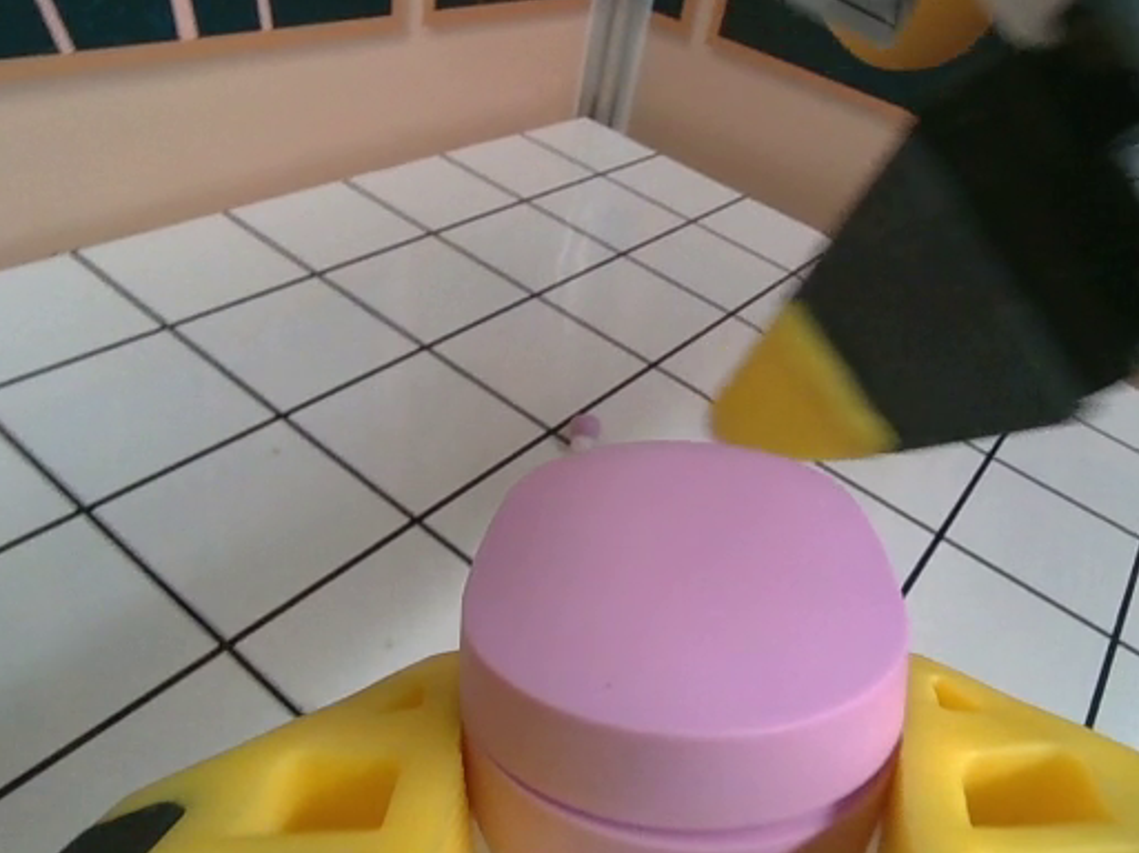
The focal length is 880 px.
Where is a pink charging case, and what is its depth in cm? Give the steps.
Pixel: (689, 654)
Edge pixels: (460, 680), (906, 680)
Size in the image = 906 - 460 = 446 px
Physical size ≈ 3.5 cm
Distance = focal length · physical size / size in the image = 880 · 3.5 / 446 = 6.9 cm
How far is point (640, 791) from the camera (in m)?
0.062
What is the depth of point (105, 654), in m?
0.331
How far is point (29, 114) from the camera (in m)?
0.481
